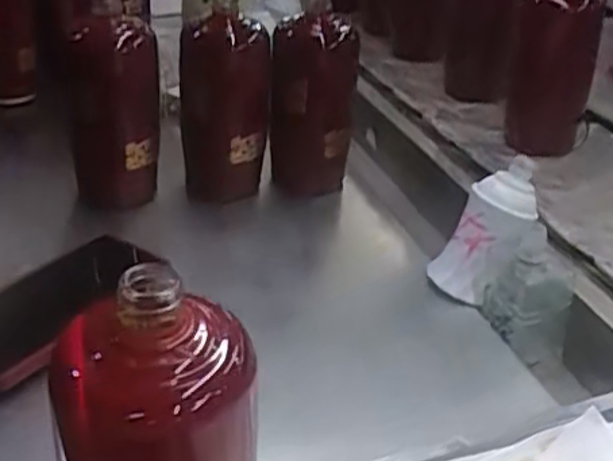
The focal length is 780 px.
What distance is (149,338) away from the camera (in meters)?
0.295

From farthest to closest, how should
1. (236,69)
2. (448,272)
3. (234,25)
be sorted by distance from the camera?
(236,69) → (234,25) → (448,272)

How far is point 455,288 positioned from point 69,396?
15.28 inches

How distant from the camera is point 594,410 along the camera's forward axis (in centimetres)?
48.1

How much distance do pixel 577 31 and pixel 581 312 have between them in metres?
0.332

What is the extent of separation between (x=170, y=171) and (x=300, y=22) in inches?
7.70

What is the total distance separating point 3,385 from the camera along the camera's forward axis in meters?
0.506

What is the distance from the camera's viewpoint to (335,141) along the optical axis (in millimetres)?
771

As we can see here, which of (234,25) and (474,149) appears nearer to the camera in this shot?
(234,25)

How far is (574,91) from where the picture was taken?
0.804m

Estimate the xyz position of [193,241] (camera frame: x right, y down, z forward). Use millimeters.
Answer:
(-108, 10, 743)

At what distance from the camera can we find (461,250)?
2.077ft

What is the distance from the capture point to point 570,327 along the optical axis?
592 millimetres

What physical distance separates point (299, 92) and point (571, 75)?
0.290 metres

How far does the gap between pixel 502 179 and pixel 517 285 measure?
93 millimetres

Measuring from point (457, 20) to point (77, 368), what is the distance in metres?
0.782

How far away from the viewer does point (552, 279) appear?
56.9 centimetres

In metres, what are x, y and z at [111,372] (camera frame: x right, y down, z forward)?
(-0.075, 0.055, 0.301)

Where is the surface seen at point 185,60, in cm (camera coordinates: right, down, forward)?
(-12.1, -17.0, 77.6)

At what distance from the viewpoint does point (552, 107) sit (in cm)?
80.2

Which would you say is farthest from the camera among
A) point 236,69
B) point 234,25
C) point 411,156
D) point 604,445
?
point 411,156

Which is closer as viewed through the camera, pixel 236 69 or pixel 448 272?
pixel 448 272

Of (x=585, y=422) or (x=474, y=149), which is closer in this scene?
(x=585, y=422)
